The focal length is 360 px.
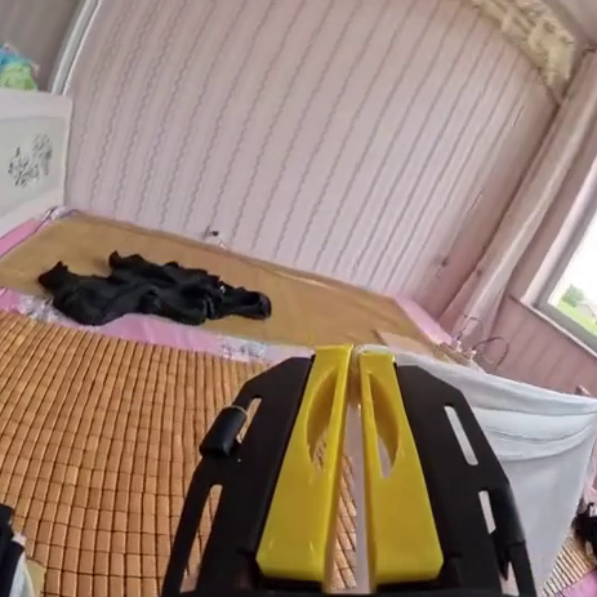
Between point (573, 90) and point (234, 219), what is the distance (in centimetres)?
238.2

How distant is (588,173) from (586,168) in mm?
41

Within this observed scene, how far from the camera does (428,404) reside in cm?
8.9

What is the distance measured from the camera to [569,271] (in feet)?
6.42

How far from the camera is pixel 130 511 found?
0.49 meters

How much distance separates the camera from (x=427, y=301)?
2.44 metres

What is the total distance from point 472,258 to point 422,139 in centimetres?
92.4

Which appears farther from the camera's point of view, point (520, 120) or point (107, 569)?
point (520, 120)

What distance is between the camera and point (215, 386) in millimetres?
875

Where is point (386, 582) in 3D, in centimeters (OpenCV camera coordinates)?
(1.4, 5.1, 5.2)

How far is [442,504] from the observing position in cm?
6.2

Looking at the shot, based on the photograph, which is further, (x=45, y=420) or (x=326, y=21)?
(x=326, y=21)

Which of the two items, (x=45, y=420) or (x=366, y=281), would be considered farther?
(x=366, y=281)

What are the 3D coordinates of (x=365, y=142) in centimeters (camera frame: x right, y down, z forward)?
(34.2, -86.5, 189.6)

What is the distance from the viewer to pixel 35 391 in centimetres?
64.1

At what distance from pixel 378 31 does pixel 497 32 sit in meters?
0.78

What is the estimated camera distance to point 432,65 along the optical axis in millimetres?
1745
